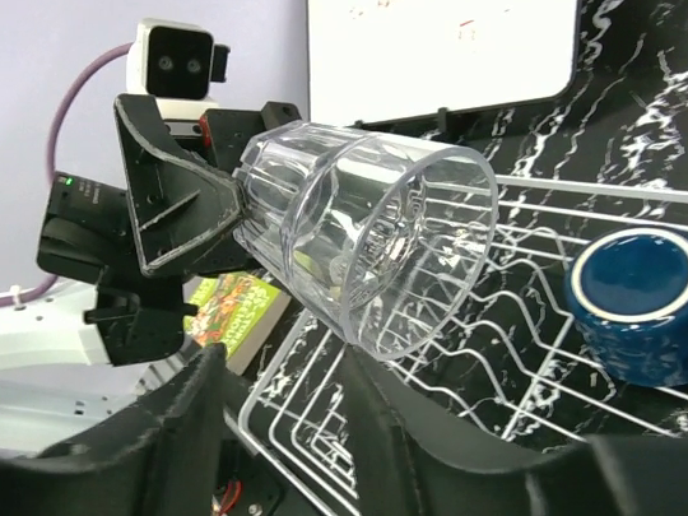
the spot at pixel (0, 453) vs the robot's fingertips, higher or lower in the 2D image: lower
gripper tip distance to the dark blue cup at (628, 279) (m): 0.282
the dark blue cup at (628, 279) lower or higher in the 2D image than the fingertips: higher
